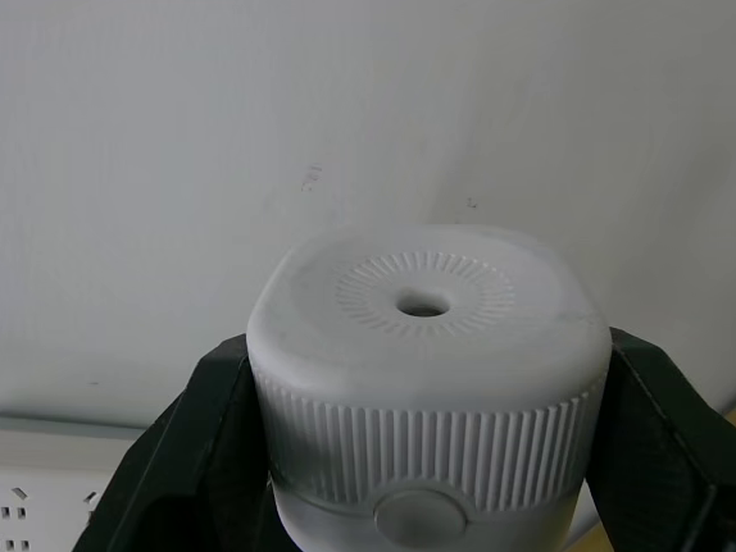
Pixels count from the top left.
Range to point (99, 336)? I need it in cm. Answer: 22.2
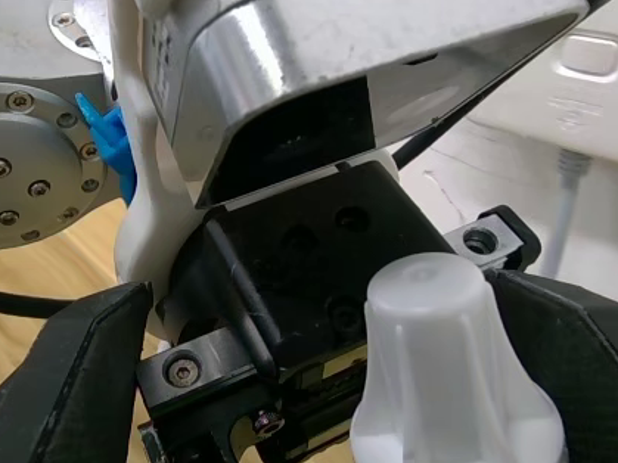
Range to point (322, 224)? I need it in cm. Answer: 10.6
